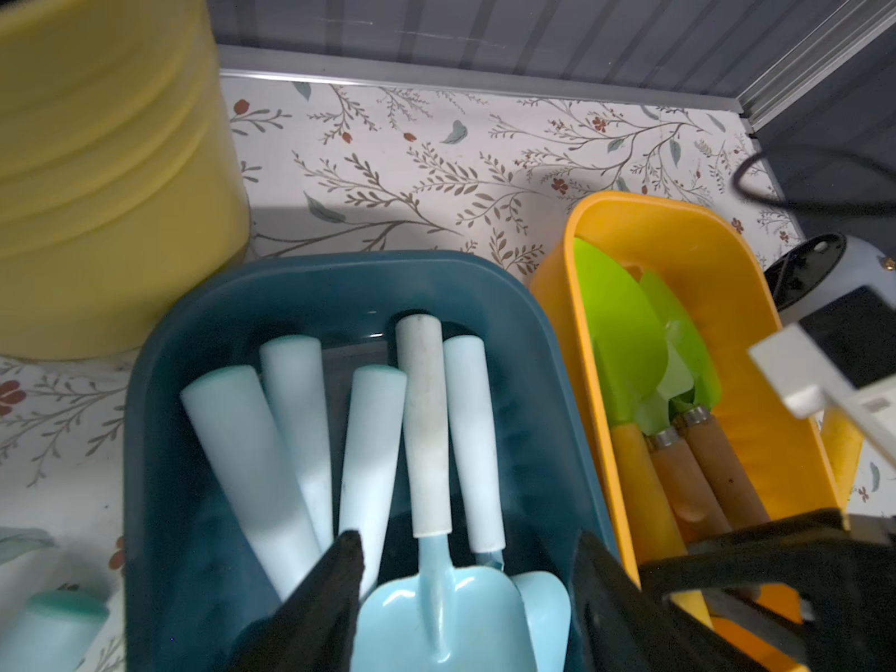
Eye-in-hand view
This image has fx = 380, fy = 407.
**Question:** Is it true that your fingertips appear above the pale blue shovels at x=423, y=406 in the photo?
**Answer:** No.

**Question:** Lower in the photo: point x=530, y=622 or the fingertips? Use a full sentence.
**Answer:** Point x=530, y=622 is lower in the photo.

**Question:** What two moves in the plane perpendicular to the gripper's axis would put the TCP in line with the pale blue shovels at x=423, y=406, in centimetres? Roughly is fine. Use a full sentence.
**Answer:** To center the pale blue shovels at x=423, y=406 on the tool axis, the gripper moves 2 cm to the left and 2 cm down.

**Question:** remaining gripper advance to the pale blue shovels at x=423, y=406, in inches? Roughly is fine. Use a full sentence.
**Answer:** The remaining forward travel before the fingers are even with the pale blue shovels at x=423, y=406 is 3 in.

